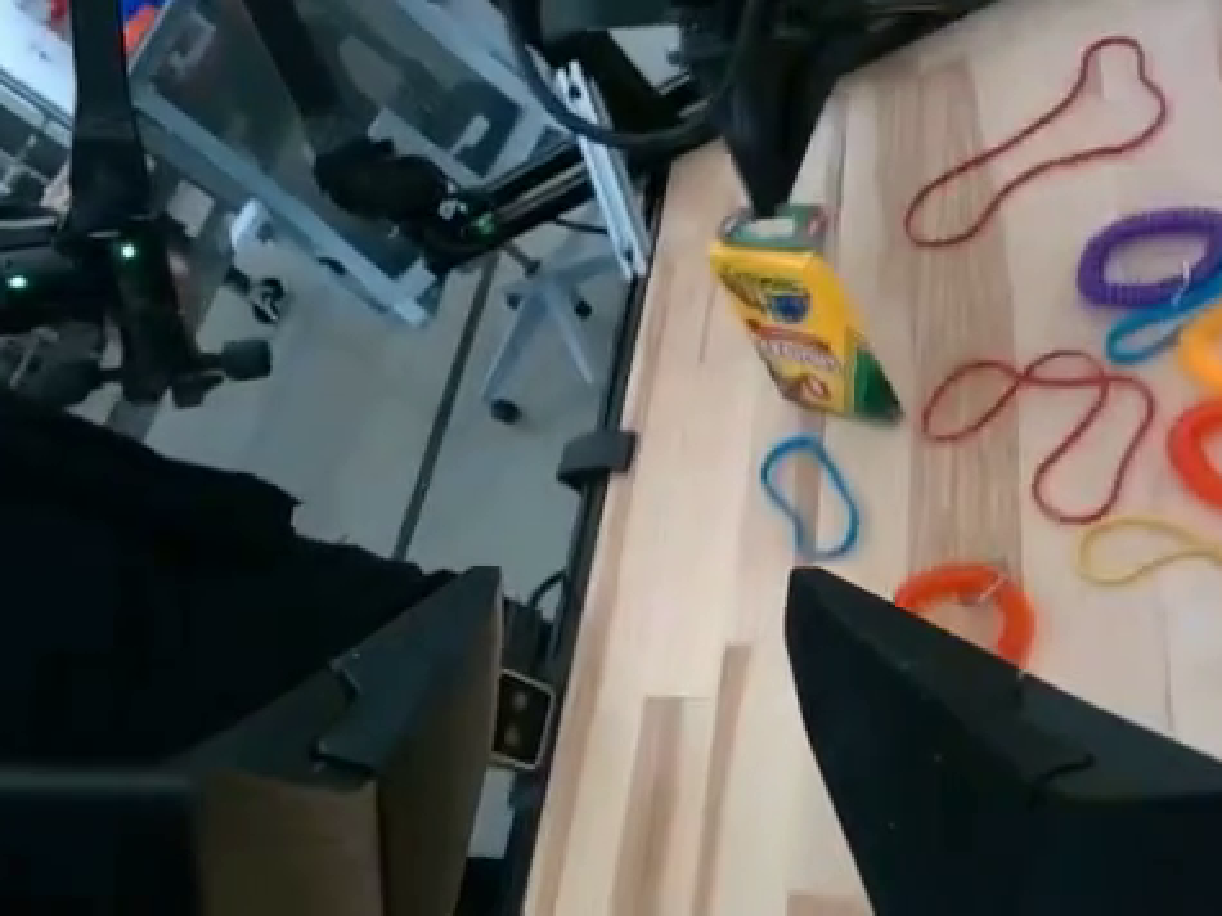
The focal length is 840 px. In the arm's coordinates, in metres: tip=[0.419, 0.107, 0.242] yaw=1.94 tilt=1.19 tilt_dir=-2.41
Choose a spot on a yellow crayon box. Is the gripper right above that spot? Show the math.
Yellow crayon box: at (791, 302)
Where the gripper would land: (1136, 912)
Error right in the picture ≈ -0.030 m
Error up in the picture ≈ 0.233 m
Picture right, in the arm's axes = (cos(yaw), sin(yaw)) = (cos(1.94), sin(1.94)) = (-0.361, 0.933)
Picture up, in the arm's axes = (-sin(yaw), cos(yaw)) = (-0.933, -0.361)
Move = error right · picture right + error up · picture up = -0.030 · (-0.361, 0.933) + 0.233 · (-0.933, -0.361) = (-0.207, -0.112) m
Target = tip + move = (0.419, 0.107) + (-0.207, -0.112) = (0.212, -0.005) m
Length of the move = √((-0.207)² + (-0.112)²) = 0.235 m
Lined up (within 0.02 m)? 0.235 ≥ 0.02, so no
